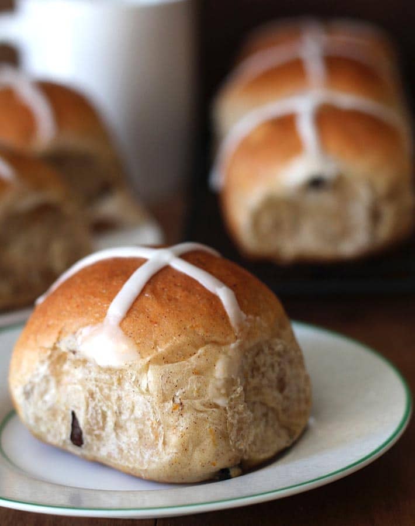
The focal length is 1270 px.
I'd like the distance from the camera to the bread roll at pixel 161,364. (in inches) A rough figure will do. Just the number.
13
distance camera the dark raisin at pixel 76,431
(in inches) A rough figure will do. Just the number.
14
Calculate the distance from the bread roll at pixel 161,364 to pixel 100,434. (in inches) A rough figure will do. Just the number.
1
